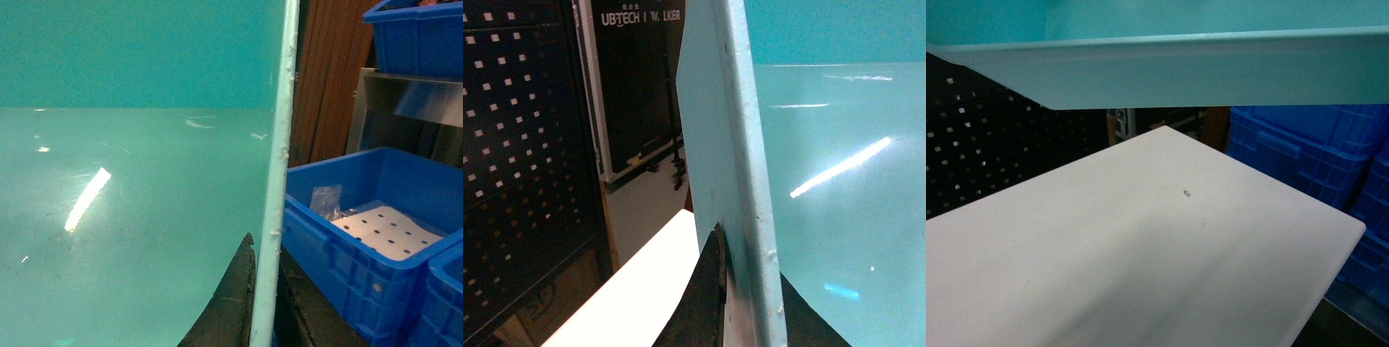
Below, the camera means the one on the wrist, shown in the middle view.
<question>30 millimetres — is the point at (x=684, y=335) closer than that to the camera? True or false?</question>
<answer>False.</answer>
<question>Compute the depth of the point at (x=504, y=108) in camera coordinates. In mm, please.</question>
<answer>~544 millimetres.</answer>
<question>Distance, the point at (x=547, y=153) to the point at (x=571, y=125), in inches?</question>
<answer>~3.3 inches.</answer>
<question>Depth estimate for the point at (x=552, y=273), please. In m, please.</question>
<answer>~0.768 metres.</answer>
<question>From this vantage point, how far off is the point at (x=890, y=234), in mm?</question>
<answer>~173 millimetres.</answer>
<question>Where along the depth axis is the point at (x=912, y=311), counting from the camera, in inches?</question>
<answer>~6.7 inches.</answer>
